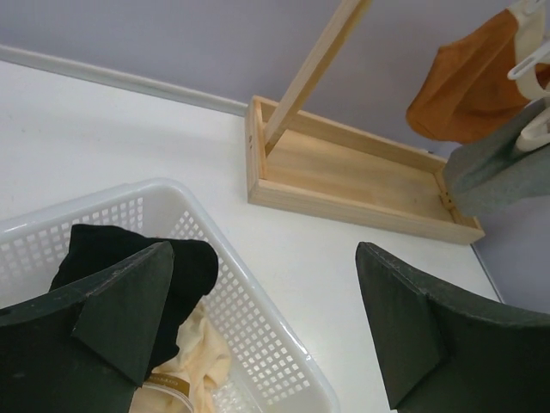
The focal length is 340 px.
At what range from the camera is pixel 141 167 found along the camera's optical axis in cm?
52.1

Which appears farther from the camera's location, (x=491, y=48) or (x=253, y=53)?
(x=253, y=53)

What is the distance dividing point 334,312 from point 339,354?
6.4cm

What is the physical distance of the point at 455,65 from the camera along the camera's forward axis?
53.1 centimetres

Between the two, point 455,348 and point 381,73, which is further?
point 381,73

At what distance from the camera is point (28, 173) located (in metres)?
0.44

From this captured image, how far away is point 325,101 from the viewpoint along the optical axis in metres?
0.76

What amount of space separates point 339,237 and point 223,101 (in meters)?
0.36

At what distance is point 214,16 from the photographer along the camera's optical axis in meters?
0.57

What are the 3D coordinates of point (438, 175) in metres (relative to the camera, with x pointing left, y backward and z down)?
(-0.433, -0.897, -0.097)

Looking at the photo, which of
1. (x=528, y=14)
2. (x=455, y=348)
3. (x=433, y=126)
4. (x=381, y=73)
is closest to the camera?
(x=455, y=348)

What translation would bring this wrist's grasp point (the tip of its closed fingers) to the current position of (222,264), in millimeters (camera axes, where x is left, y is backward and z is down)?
(58, -239, 45)

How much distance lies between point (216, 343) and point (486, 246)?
76.5 cm

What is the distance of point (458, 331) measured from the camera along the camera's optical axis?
0.07m

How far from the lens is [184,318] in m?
0.35

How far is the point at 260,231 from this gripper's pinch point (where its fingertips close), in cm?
40.7

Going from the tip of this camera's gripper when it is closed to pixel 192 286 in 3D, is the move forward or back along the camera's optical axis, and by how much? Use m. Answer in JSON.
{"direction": "forward", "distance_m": 0.177}

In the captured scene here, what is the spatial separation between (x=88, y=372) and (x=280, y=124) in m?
0.51

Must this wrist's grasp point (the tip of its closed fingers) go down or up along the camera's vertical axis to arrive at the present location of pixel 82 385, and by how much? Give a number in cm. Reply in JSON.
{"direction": "down", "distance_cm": 2.7}

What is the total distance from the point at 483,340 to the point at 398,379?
5.1 centimetres

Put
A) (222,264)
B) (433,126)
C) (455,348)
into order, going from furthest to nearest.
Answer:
1. (433,126)
2. (222,264)
3. (455,348)

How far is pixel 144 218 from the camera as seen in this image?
0.41m

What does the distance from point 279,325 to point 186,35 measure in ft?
1.68

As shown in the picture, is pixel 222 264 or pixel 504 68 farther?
pixel 504 68

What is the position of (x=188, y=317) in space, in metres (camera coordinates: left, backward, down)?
(0.101, -0.381, 0.121)

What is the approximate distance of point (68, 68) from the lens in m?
0.57

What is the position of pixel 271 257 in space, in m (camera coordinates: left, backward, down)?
(0.009, -0.536, 0.073)
